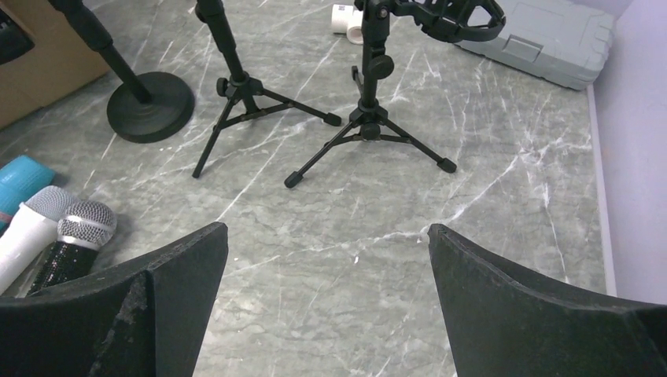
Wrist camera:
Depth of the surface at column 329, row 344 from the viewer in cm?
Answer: 33.2
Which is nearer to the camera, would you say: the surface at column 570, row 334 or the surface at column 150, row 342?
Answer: surface at column 570, row 334
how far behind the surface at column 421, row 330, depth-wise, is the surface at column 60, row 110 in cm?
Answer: 12.1
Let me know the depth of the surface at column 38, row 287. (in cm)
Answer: 32.2
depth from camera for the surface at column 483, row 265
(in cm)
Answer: 9.2
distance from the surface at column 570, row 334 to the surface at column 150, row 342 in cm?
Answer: 9.6
